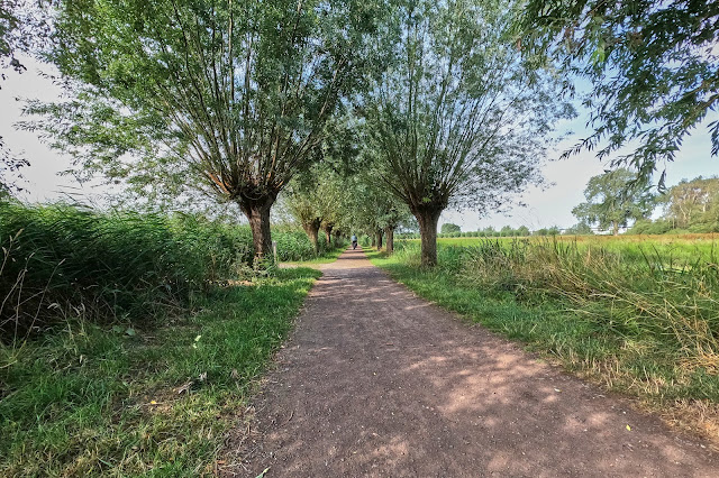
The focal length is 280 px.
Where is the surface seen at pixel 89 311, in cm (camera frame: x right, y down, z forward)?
(-332, 89, 346)

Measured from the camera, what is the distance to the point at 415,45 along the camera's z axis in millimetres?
8227

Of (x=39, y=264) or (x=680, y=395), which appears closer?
(x=680, y=395)

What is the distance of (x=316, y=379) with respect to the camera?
283 centimetres

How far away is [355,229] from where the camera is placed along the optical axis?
87.1ft

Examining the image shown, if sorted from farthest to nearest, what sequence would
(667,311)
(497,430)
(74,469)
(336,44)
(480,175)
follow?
(480,175) → (336,44) → (667,311) → (497,430) → (74,469)

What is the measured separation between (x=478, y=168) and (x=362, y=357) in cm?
824

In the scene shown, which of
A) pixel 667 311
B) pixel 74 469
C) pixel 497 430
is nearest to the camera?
pixel 74 469

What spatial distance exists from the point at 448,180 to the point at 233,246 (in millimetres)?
7662

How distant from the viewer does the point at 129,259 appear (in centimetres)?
420

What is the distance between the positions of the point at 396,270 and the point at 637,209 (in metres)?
7.95

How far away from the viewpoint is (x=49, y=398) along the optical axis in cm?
209

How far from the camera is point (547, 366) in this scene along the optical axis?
9.92 feet

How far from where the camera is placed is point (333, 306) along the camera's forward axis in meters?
5.84

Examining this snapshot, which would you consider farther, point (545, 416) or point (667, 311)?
point (667, 311)

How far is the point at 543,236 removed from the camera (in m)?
7.14

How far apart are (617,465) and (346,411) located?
1773 millimetres

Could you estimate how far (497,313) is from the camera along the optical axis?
4.66 metres

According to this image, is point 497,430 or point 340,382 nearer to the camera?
point 497,430

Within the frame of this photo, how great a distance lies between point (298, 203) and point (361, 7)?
17552mm

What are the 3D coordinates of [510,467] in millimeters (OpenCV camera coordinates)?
(923, 1396, 1721)

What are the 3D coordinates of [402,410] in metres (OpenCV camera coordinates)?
(0.35, 1.40, 2.31)

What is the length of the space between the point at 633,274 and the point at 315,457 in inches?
218
